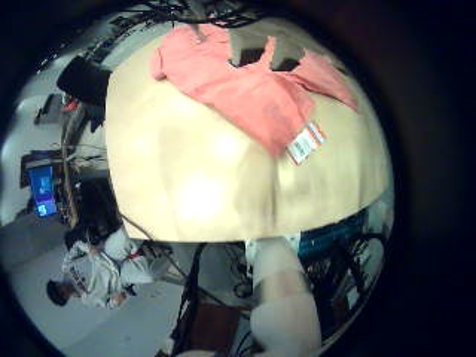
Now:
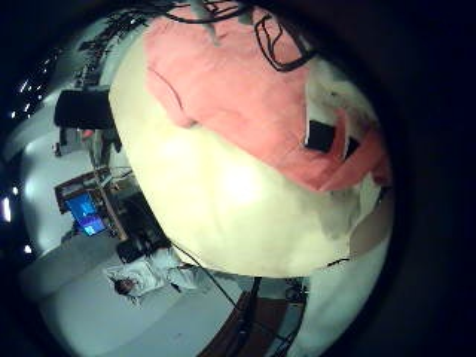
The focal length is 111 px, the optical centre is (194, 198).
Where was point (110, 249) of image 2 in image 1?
[59, 236]
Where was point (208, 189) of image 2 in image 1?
[164, 150]
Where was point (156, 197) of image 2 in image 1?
[120, 162]
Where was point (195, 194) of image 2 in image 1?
[154, 155]
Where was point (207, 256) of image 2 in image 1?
[153, 222]
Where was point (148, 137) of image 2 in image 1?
[131, 111]
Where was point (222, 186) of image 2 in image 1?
[174, 147]
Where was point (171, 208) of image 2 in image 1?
[130, 172]
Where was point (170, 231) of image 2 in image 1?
[123, 198]
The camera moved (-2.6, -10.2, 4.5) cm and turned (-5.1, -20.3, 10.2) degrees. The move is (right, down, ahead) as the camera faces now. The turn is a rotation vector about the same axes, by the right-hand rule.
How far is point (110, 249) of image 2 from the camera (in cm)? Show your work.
Match in image 1: (59, 236)
Lens distortion: too large to triangulate
Depth by eye ≈ 167.9 cm
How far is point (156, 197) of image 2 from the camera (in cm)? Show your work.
Match in image 1: (120, 162)
Lens distortion: too large to triangulate
Depth by eye ≈ 29.6 cm
